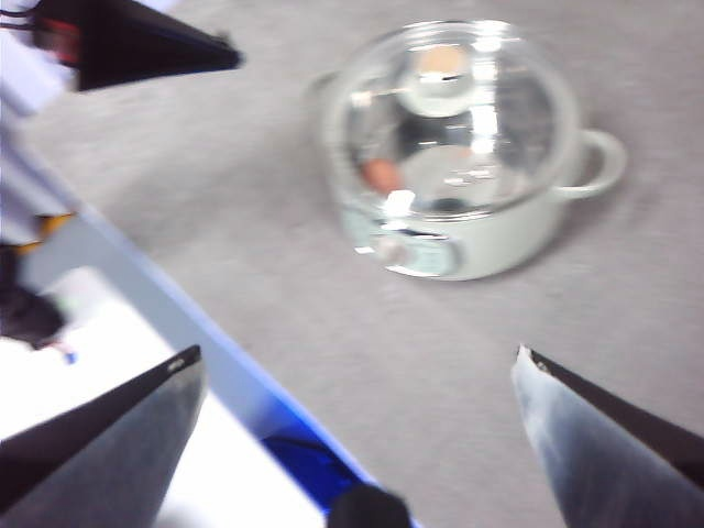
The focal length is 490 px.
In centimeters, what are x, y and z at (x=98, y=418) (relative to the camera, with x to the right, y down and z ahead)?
(-4.6, 2.8, 8.8)

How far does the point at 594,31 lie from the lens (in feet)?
2.189

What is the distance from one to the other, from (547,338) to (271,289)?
298 mm

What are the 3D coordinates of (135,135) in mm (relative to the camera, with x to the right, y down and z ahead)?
(-323, -182, 717)

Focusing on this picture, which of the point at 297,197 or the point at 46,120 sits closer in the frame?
the point at 297,197

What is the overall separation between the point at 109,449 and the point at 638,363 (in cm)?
48.7

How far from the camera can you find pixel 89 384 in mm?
541

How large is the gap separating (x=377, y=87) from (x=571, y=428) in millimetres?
484

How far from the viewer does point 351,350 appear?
51.6cm

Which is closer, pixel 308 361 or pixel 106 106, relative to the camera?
pixel 308 361

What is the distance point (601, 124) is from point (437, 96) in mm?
279

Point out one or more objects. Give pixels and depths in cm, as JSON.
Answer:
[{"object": "egg", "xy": [382, 174], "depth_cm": 54.3}]

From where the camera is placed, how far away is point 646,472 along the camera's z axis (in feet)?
0.271

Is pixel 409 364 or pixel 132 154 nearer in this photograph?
pixel 409 364

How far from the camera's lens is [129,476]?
9.4 centimetres

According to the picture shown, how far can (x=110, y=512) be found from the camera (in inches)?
3.49

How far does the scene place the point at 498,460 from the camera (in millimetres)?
445

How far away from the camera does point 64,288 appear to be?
607 mm
